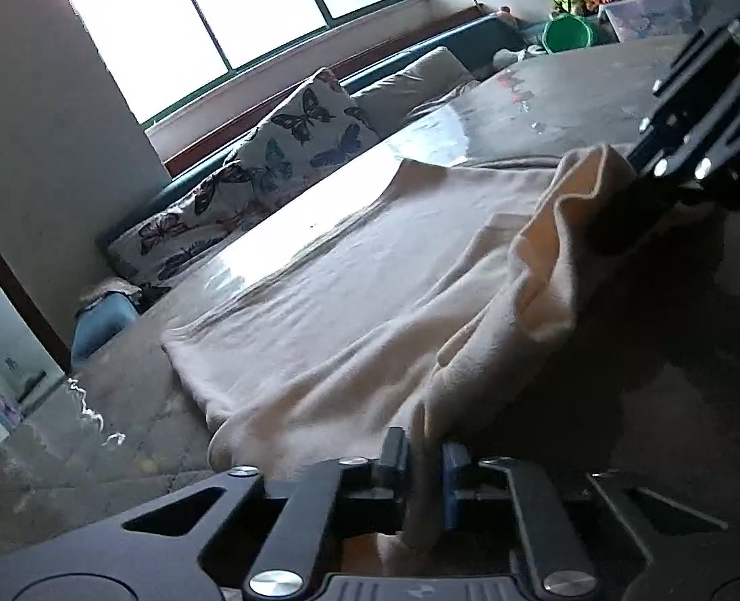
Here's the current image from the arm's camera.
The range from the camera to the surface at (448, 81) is 209.8cm.
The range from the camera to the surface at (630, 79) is 46.9cm.
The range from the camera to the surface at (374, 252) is 36.7cm.
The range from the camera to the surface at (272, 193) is 183.8cm.
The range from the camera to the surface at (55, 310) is 175.8cm.
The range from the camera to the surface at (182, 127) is 237.3cm.
